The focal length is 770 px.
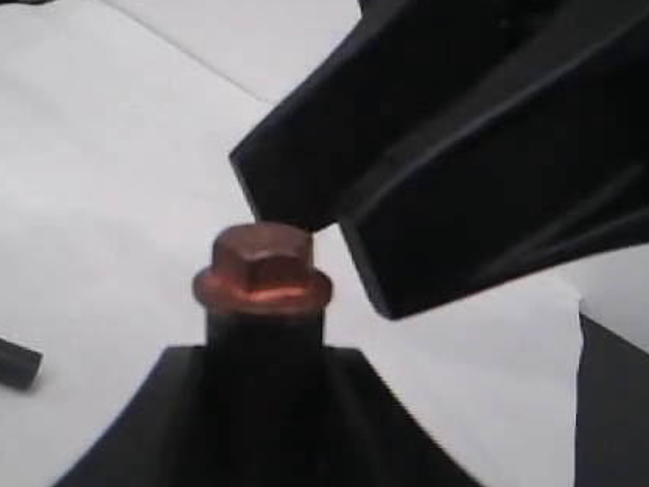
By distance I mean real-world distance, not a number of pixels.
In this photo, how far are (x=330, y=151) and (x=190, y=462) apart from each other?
0.271 ft

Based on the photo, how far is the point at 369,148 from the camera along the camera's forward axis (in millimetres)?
164

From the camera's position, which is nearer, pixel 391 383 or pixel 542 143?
pixel 542 143

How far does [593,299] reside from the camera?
702 millimetres

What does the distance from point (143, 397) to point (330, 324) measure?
392 mm

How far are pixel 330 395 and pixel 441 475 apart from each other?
0.071 feet

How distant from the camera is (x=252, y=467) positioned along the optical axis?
10.8cm

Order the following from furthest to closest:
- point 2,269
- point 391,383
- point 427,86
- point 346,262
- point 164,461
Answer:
point 346,262 > point 391,383 > point 2,269 > point 427,86 > point 164,461

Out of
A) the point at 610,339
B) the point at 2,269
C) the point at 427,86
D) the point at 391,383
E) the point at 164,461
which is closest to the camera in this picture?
the point at 164,461

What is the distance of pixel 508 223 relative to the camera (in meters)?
0.12

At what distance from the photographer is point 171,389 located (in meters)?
0.10

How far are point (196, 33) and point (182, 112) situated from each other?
0.16 metres

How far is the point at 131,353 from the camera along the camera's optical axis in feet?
1.26

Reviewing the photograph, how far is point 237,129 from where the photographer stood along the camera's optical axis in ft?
2.22

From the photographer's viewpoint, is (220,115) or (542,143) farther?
(220,115)

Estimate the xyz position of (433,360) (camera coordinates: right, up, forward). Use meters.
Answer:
(0.069, -0.074, 0.508)

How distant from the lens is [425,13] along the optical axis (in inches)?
6.31

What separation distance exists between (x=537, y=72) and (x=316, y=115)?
0.171 feet

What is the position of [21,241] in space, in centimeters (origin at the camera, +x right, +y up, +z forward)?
(-16.7, 0.1, 41.3)

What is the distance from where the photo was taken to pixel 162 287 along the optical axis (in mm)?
440

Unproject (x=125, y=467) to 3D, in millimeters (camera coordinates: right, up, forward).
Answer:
(-21, -24, 81)

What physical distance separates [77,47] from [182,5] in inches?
5.78

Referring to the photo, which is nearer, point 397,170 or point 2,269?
point 397,170
